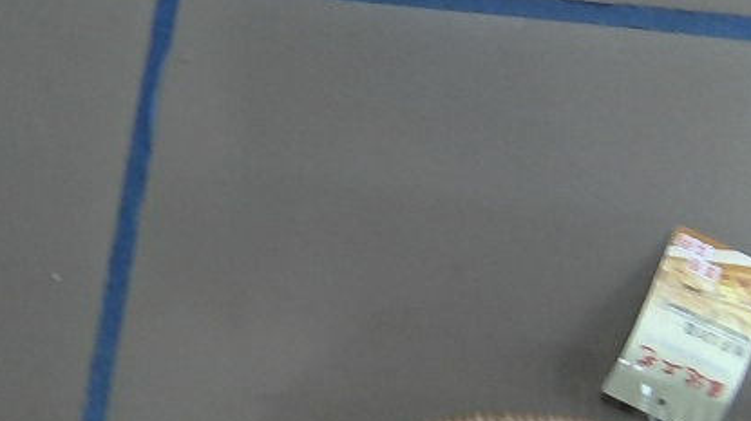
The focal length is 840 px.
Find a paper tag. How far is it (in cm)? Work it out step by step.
Location: (686, 356)
Edge pixels: (656, 418), (733, 250)
Apparent size = √((733 - 656)² + (418 - 250)²) = 185 px
Real size ≈ 7.2 cm
Depth = focal length · real size / apparent size = 840 · 7.2 / 185 = 32.7 cm
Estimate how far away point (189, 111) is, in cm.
34.7
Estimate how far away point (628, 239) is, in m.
0.33
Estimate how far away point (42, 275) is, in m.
0.35
